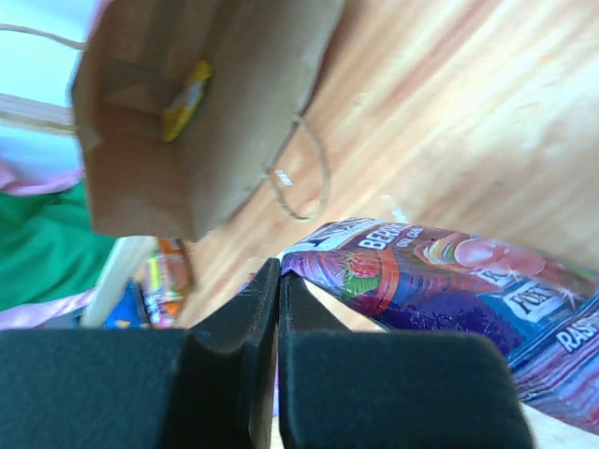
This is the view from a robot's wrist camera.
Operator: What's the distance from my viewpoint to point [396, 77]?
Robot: 0.277m.
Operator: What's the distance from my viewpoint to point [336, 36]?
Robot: 0.326m.
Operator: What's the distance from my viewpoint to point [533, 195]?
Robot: 0.204m.
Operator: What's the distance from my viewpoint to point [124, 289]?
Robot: 0.724m.
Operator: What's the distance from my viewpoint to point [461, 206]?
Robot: 0.234m.
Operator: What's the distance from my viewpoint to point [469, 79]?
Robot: 0.235m.
